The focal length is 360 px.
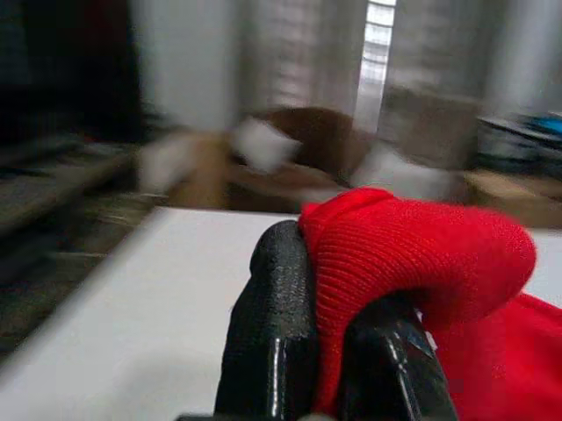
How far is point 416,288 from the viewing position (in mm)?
66

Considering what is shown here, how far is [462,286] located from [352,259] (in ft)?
0.07

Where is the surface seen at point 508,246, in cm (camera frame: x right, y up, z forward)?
(4.5, -0.6, 7.0)

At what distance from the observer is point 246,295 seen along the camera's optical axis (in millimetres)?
68

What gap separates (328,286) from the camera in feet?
0.20

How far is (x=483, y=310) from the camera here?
0.239ft

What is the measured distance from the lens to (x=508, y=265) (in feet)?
0.23

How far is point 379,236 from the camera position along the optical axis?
0.06 meters

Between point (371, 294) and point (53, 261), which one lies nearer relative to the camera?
point (371, 294)

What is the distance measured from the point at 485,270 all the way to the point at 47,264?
1040mm

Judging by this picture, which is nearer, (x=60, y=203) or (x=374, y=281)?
(x=374, y=281)

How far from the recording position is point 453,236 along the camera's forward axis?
66mm

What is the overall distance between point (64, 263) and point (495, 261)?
1058mm

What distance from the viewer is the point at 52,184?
877mm

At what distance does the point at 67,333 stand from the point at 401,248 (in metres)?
0.40

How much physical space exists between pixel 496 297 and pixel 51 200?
0.97 m

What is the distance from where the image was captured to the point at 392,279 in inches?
2.36

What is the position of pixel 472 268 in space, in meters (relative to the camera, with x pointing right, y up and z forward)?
(0.035, -0.010, 0.065)

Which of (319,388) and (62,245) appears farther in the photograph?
(62,245)

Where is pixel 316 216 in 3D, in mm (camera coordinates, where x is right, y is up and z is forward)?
(8, 0, 79)
